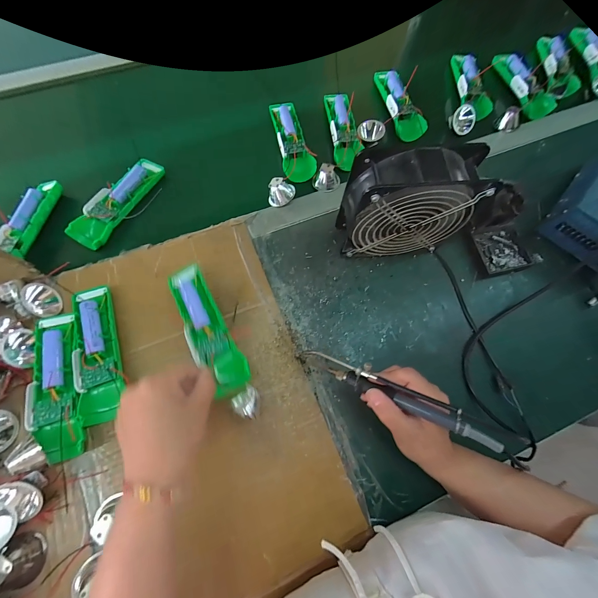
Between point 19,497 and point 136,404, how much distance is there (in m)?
0.180

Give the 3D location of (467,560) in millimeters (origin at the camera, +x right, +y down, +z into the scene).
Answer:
(123, 192, 203)

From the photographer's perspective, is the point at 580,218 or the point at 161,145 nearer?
the point at 580,218

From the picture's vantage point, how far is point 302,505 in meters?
0.298

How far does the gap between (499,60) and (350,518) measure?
67.9 centimetres

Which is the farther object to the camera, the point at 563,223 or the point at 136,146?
the point at 136,146

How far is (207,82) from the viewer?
1.698 ft

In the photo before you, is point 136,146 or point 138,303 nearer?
point 138,303

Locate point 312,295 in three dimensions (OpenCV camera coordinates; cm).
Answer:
(1.8, -0.5, 38.2)

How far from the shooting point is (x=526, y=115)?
16.72 inches

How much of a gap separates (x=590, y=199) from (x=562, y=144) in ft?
0.424

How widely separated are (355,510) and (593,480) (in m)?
1.250

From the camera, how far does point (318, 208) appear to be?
41.4 cm

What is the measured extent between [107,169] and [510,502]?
771 mm

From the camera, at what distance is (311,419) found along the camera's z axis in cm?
33.0

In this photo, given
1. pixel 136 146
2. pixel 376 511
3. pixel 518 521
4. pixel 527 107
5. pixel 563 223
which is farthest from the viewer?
pixel 136 146

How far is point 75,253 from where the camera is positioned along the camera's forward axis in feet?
1.430

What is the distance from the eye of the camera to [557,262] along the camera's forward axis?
0.368 meters

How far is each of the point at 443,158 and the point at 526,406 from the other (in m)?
0.537

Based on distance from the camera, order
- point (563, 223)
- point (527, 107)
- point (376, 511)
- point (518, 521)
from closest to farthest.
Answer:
point (518, 521), point (376, 511), point (563, 223), point (527, 107)

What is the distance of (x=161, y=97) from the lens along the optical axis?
516mm

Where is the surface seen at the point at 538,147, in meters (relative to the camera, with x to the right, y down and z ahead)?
(0.353, -0.224, 0.409)

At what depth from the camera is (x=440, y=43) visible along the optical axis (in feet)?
1.627
